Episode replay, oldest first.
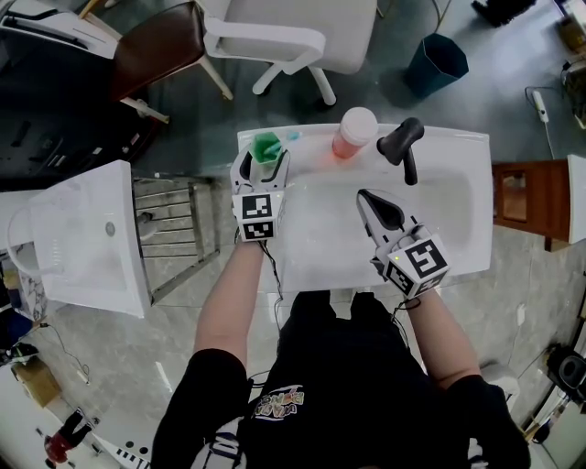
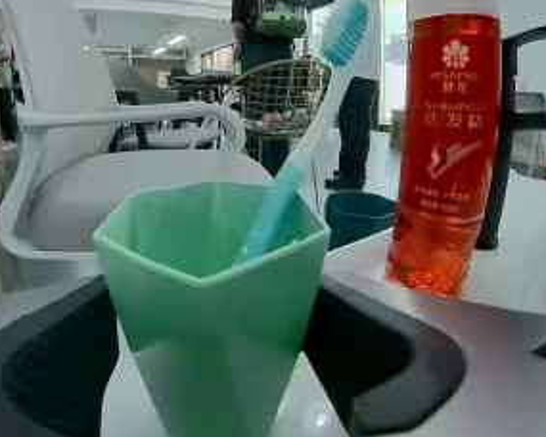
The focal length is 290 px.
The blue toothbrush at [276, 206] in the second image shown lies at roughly 10.9 cm from the camera.
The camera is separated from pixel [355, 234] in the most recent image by 90.8 cm.
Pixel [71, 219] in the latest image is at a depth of 38.9 cm.
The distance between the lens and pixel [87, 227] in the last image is 39.9 cm.
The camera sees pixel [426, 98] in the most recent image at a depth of 15.3 cm.
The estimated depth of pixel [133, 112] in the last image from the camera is 29.0 cm.
